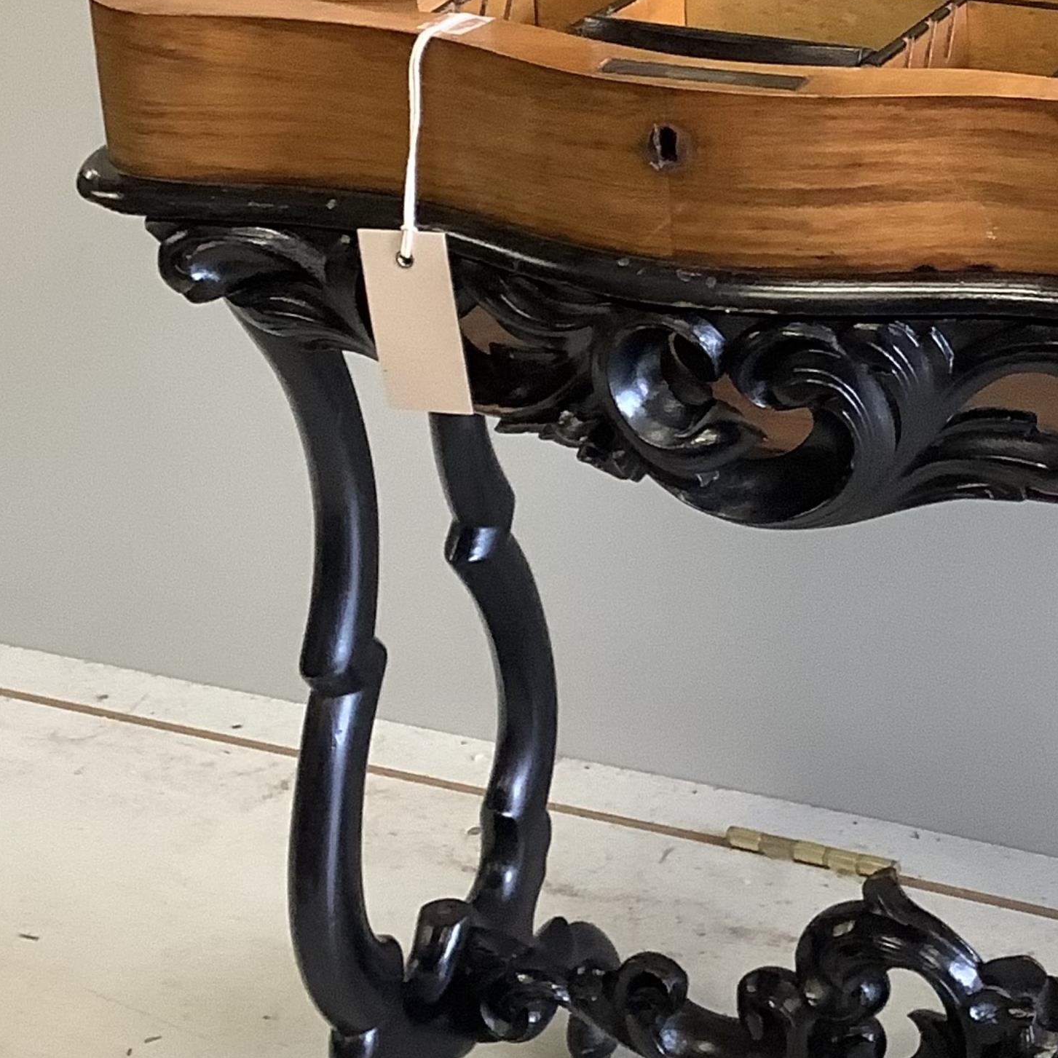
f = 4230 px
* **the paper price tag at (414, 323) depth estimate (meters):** 1.59
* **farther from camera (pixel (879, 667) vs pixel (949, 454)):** pixel (879, 667)
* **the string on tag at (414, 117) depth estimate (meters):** 1.55
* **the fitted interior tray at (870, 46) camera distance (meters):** 1.65
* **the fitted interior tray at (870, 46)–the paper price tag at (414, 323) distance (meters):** 0.21
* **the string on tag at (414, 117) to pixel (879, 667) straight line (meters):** 0.77
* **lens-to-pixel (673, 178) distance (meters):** 1.51
